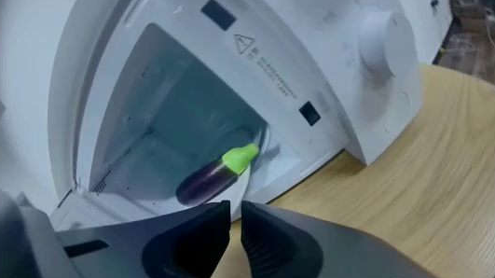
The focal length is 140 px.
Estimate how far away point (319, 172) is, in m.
0.160
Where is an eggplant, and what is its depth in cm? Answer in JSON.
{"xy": [215, 176], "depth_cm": 14.7}
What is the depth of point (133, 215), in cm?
20.4
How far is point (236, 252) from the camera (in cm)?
16.9
